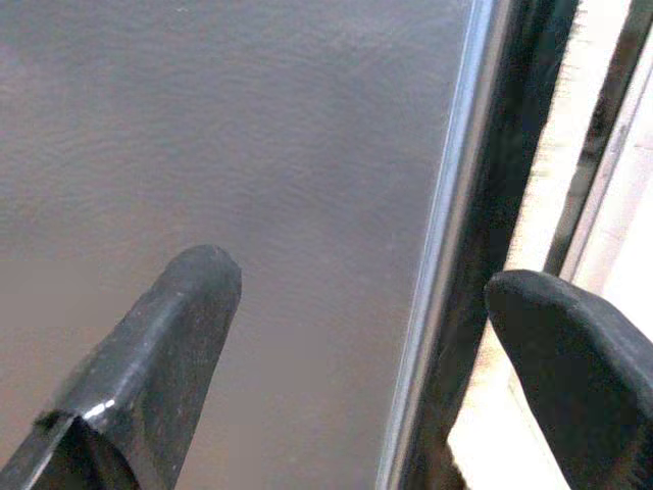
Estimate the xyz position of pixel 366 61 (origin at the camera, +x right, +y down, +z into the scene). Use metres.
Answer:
(0.010, -0.050, 0.108)

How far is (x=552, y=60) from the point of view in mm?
108

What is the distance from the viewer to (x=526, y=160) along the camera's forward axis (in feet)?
0.386

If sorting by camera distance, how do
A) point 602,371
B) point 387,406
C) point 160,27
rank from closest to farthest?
point 602,371 < point 160,27 < point 387,406

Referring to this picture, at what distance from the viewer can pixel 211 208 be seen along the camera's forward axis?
0.128 meters

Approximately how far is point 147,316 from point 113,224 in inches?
3.13

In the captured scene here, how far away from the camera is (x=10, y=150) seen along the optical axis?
0.123 meters

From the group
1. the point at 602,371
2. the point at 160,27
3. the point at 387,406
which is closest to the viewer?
the point at 602,371

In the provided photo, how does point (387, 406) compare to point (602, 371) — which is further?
point (387, 406)

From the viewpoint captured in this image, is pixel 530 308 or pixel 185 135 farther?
pixel 185 135

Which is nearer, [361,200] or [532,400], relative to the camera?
[532,400]

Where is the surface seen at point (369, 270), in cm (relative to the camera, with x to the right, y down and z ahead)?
(1.3, 0.6, 13.3)

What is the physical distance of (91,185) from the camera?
12.6 cm

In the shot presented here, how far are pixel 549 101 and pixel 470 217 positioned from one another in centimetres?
3.7

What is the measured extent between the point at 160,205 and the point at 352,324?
0.072 meters

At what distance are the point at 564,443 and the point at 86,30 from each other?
0.474ft

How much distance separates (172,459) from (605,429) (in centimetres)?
6.7

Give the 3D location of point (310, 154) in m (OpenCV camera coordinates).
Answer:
(-0.006, -0.028, 0.119)

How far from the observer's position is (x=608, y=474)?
6.2 cm

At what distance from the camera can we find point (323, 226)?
0.128 m

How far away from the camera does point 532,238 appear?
0.426ft

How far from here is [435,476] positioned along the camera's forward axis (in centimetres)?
16.1

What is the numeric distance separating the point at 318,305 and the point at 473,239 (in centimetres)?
5.4
